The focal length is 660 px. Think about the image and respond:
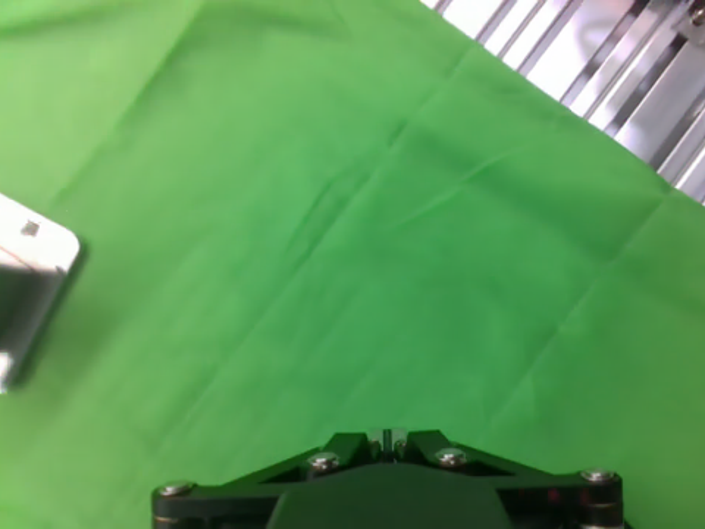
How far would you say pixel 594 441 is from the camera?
0.467 m

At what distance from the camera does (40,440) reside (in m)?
0.516

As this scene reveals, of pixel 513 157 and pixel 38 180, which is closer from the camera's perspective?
pixel 513 157

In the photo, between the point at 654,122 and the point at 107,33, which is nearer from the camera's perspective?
the point at 654,122

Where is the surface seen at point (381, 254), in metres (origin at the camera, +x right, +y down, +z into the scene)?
(0.021, -0.007, 0.495)

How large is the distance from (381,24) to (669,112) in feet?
0.742

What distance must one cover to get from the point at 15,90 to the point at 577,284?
45.5cm

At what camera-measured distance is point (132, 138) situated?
52.3cm

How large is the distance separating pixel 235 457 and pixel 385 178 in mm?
234

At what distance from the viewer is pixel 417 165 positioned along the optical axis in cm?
49.6

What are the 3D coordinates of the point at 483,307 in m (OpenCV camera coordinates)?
(0.097, 0.032, 0.483)

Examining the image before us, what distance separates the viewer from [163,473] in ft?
1.652

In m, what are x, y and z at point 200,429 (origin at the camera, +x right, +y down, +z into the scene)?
(-0.112, 0.122, 0.502)

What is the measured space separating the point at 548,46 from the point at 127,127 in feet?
1.074

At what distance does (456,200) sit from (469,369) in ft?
0.411

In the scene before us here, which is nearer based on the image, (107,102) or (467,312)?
(467,312)

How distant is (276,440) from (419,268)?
0.164m

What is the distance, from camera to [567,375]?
47.2 centimetres

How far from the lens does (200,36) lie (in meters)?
0.521

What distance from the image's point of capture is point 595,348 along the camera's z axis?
18.55 inches

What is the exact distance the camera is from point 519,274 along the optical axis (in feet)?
1.580
